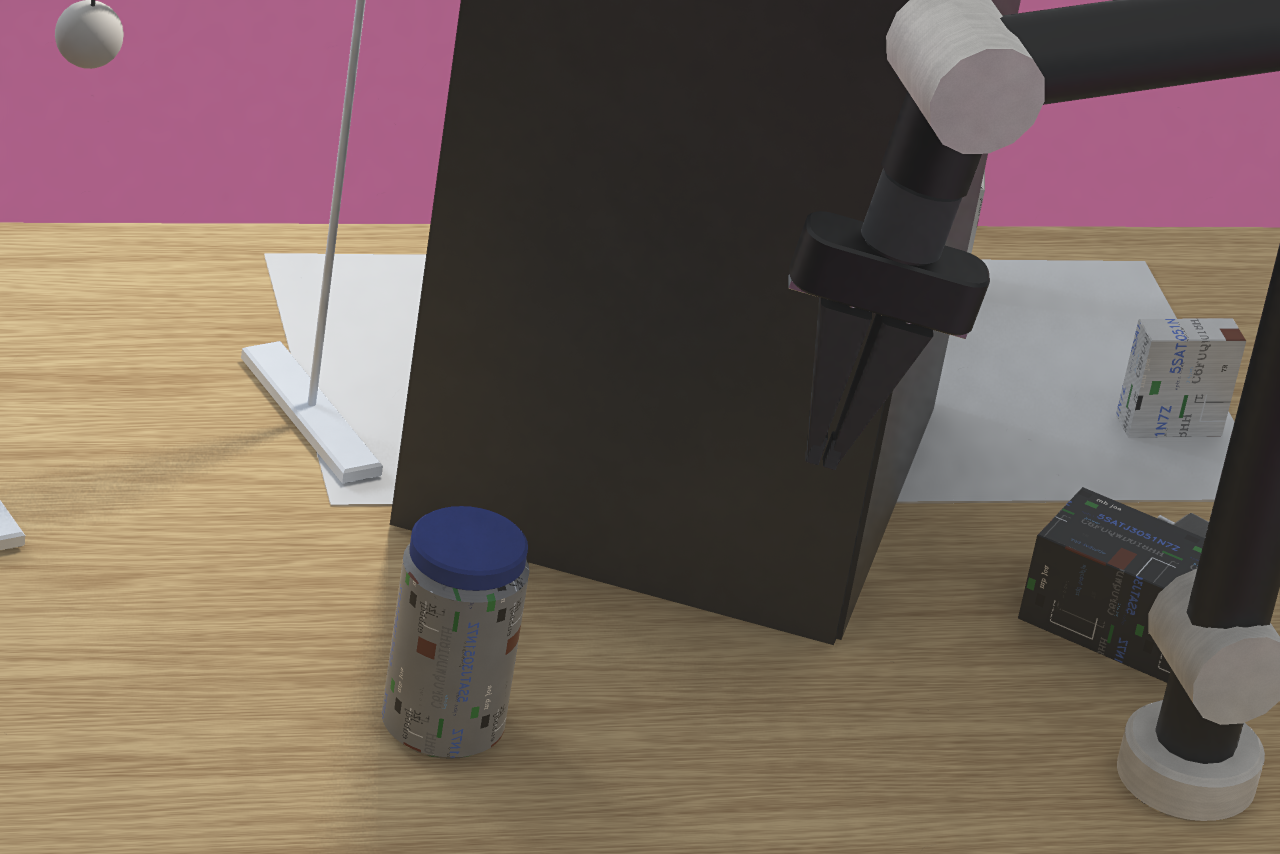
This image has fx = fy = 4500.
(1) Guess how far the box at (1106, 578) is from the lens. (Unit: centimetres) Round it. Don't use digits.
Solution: two hundred ninety-seven centimetres
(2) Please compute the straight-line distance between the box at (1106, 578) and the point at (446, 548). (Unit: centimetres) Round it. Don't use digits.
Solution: forty-eight centimetres
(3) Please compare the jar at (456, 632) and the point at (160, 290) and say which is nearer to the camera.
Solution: the jar at (456, 632)
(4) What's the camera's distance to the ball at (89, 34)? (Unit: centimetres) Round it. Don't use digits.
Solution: two hundred eighty centimetres
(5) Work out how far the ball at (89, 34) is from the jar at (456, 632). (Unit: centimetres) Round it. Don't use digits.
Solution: forty-four centimetres
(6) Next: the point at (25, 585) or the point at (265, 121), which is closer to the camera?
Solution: the point at (25, 585)
